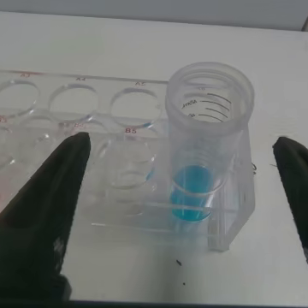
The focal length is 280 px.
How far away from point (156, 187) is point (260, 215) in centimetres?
7.8

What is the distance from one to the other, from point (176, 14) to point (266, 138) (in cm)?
18.5

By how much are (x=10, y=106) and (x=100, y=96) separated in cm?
8.4

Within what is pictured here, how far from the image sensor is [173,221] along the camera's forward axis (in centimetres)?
19.5

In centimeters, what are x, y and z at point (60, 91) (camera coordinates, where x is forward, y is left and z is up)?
(27.1, 9.1, 6.1)

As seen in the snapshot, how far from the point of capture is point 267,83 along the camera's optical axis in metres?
0.274

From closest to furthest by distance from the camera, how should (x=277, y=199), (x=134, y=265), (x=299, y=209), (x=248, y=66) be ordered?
(x=299, y=209) < (x=134, y=265) < (x=277, y=199) < (x=248, y=66)

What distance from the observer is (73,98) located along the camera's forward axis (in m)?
0.265

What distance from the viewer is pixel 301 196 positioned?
0.325ft

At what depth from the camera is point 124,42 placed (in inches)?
12.24

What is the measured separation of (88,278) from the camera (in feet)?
0.580

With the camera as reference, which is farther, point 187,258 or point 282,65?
point 282,65

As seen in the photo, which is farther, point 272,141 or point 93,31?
point 93,31

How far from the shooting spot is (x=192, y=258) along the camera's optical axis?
183 millimetres

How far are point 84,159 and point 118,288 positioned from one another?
102mm

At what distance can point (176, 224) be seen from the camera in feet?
0.637

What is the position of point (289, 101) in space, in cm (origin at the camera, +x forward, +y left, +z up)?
(26.1, -12.9, 5.0)
